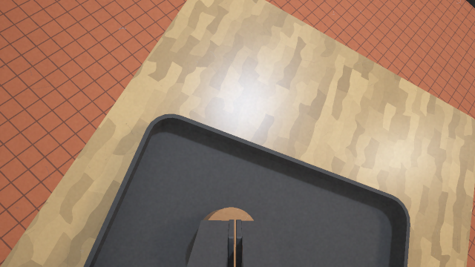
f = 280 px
For the fingers to line up with point x=94, y=68, the hand should shift 103 millimeters to the left.
Along the tool axis, point x=252, y=102 sits beyond the tool tip by 103 millimeters.
The lateral and vertical move bringing the gripper in line with the tray at pixel x=254, y=182 is 14 millimeters to the right and 8 millimeters up.
Counting only the direction the gripper points, the tray at pixel x=254, y=182 is ahead of the jaw tips by 74 millimeters.
